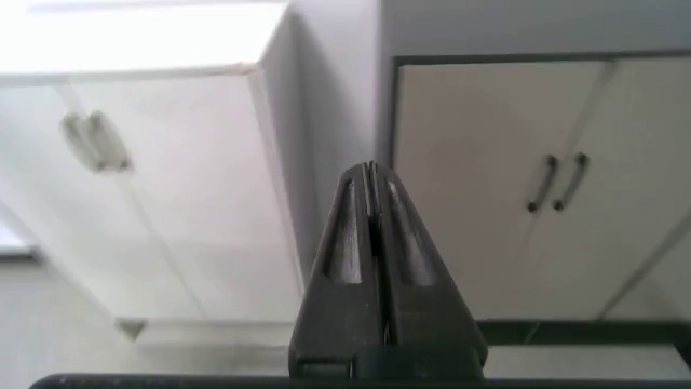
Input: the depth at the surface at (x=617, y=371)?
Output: 41.6 inches
